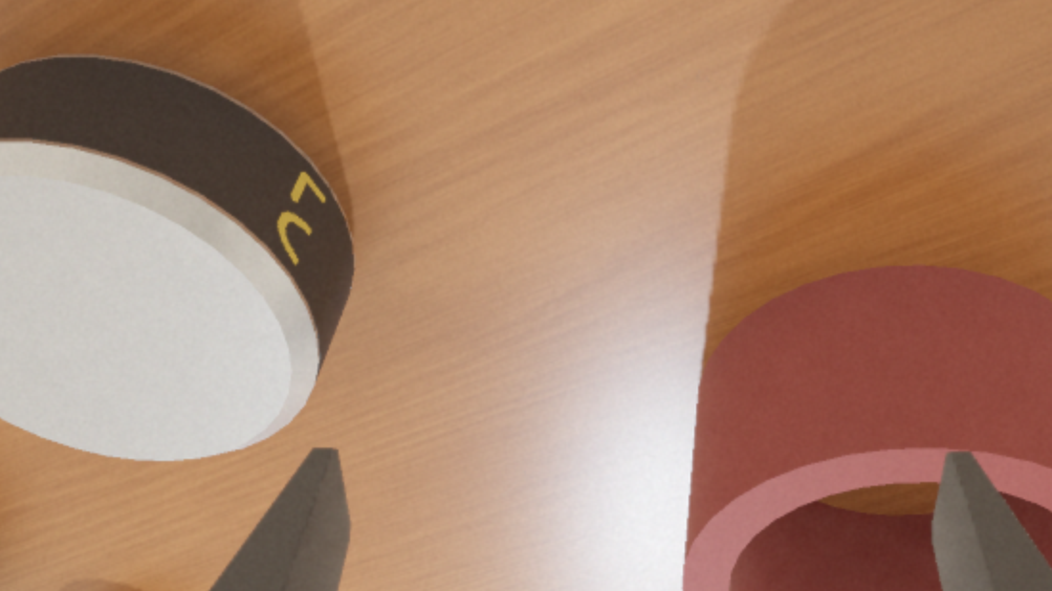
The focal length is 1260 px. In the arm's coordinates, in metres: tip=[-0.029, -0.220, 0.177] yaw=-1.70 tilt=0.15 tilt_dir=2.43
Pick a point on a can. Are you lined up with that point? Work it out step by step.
Can: pixel (115, 259)
Spot straight below the gripper: (698, 20)
Error right in the picture ≈ -0.101 m
Error up in the picture ≈ -0.035 m
Picture right, in the arm's axes = (cos(yaw), sin(yaw)) = (cos(-1.70), sin(-1.70)) = (-0.129, -0.992)
Picture up, in the arm's axes = (-sin(yaw), cos(yaw)) = (0.992, -0.129)
Move = error right × picture right + error up × picture up = -0.101 × (-0.129, -0.992) + (-0.035) × (0.992, -0.129) = (-0.022, 0.105) m
Target = tip + move = (-0.029, -0.220) + (-0.022, 0.105) = (-0.051, -0.115) m
Length of the move = √((-0.022)² + 0.105²) = 0.107 m
Lined up (within 0.02 m)? 0.107 ≥ 0.02, so no
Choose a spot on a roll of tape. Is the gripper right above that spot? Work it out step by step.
Roll of tape: pixel (894, 415)
Spot straight below the gripper: (698, 20)
Error right in the picture ≈ 0.041 m
Error up in the picture ≈ -0.056 m
Picture right, in the arm's axes = (cos(yaw), sin(yaw)) = (cos(-1.70), sin(-1.70)) = (-0.129, -0.992)
Picture up, in the arm's axes = (-sin(yaw), cos(yaw)) = (0.992, -0.129)
Move = error right × picture right + error up × picture up = 0.041 × (-0.129, -0.992) + (-0.056) × (0.992, -0.129) = (-0.061, -0.033) m
Target = tip + move = (-0.029, -0.220) + (-0.061, -0.033) = (-0.090, -0.253) m
Length of the move = √((-0.061)² + (-0.033)²) = 0.069 m
Lined up (within 0.02 m)? 0.069 ≥ 0.02, so no
